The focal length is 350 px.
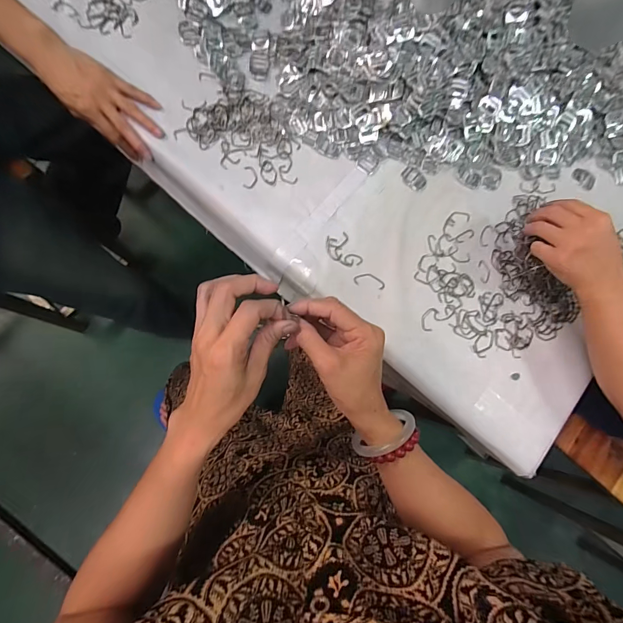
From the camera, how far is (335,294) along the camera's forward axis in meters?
0.48

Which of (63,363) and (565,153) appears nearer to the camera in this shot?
(565,153)

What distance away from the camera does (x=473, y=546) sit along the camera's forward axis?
309mm

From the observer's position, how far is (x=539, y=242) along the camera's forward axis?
0.42 m

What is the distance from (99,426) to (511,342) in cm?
121.0

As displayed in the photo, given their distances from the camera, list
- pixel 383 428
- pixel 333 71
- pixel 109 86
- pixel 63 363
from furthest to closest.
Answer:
1. pixel 63 363
2. pixel 333 71
3. pixel 109 86
4. pixel 383 428

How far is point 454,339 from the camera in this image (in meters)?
0.49

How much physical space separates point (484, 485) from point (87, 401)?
1.44 meters

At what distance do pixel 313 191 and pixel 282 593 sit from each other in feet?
1.49

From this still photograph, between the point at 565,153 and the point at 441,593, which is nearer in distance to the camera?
the point at 441,593

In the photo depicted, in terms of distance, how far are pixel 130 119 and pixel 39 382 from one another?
1.05 meters

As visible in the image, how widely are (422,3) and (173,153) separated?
40.5cm

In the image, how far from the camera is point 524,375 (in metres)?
0.49

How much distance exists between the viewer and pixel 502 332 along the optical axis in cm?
50.0

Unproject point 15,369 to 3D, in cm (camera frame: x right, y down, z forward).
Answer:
(-94.9, 18.6, 113.3)

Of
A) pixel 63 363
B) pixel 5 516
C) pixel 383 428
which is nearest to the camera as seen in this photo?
pixel 383 428

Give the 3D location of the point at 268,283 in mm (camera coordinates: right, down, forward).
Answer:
(-36, -24, 299)

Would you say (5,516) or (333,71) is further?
(5,516)

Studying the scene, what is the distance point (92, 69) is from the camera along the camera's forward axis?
0.45 metres

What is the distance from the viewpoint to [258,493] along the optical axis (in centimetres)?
38.6

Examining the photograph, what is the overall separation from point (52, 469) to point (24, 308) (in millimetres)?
506

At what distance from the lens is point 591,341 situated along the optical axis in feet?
1.42

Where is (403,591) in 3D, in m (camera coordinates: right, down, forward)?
(0.066, 0.200, 0.243)
